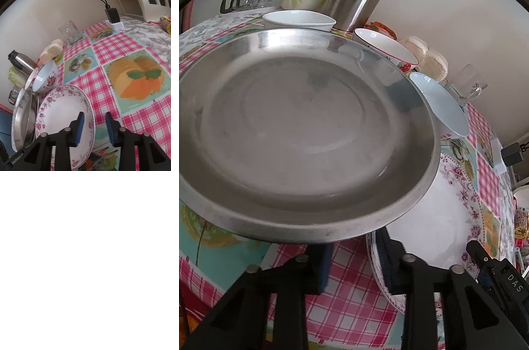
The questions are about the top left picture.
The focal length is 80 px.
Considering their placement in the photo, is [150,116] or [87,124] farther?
[87,124]

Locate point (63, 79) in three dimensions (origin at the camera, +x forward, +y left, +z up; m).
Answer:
(0.244, 0.070, 0.018)

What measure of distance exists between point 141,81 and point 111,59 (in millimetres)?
90

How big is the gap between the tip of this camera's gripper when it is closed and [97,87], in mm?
58

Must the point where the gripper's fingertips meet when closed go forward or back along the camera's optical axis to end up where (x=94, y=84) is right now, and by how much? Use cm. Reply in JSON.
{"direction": "forward", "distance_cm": 4.3}

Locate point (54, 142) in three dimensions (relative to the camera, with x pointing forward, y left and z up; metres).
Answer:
(0.061, 0.033, -0.055)

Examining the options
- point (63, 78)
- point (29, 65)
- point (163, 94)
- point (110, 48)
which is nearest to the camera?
point (163, 94)

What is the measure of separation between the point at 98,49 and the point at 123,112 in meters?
0.191

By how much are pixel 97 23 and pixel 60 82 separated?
1.330ft

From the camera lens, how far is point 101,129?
0.372ft

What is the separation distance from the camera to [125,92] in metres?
0.123

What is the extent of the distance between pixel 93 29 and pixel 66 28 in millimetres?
148

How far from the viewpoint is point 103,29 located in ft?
0.989

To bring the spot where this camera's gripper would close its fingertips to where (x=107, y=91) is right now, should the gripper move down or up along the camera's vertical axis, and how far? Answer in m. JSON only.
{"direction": "up", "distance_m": 0.036}

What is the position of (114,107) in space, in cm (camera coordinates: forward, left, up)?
(12.1, -4.6, -3.6)

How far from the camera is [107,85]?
0.149m

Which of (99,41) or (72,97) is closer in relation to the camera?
(72,97)

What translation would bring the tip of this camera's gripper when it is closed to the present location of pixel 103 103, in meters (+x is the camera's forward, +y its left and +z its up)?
(0.011, -0.017, 0.017)

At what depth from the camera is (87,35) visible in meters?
0.345

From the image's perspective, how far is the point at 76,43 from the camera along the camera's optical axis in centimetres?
35.0

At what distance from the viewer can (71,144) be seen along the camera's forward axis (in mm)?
61

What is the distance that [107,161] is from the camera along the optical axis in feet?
0.254

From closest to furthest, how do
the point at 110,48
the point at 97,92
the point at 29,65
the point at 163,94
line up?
the point at 163,94 → the point at 97,92 → the point at 110,48 → the point at 29,65

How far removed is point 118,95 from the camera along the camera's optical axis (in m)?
0.128

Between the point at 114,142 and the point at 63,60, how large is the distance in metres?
0.315

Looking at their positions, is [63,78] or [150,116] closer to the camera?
[150,116]

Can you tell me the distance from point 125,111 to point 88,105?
5.8 cm
